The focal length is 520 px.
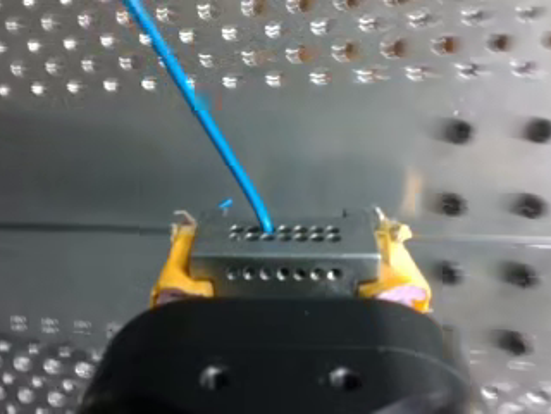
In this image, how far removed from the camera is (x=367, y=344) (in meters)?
0.08

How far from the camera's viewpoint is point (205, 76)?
0.24 m

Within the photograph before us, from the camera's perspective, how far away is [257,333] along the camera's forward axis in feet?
0.27

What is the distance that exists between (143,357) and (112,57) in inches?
7.99

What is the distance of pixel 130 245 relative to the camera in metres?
0.26

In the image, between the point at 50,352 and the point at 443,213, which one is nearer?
the point at 443,213

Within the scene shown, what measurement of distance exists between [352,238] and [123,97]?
16.9cm

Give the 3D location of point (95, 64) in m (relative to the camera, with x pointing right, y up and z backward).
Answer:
(-0.086, 0.068, -0.252)

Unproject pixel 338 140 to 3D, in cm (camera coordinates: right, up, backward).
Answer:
(2.8, 2.9, -22.7)

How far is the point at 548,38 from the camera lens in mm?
200

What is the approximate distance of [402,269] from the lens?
0.12 meters

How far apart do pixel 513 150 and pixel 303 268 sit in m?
0.13

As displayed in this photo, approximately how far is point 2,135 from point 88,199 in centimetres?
5.7

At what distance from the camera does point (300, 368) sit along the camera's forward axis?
75 millimetres

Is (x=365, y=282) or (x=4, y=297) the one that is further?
(x=4, y=297)

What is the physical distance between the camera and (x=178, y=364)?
76 millimetres
